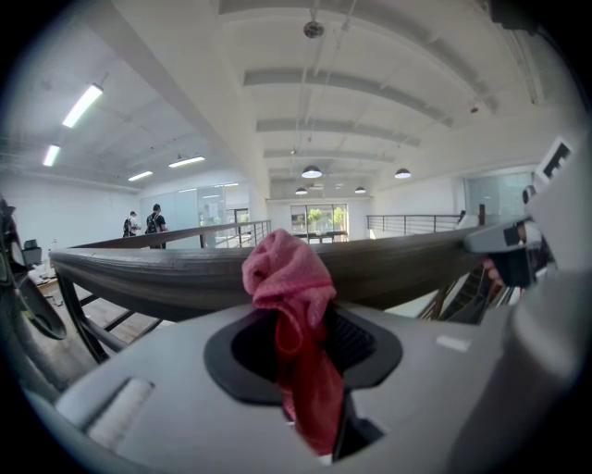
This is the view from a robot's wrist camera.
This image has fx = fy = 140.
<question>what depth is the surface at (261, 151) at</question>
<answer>4.30 meters</answer>
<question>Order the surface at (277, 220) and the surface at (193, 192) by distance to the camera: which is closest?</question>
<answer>the surface at (193, 192)</answer>
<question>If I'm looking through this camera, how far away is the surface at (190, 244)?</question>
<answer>4.19 meters</answer>
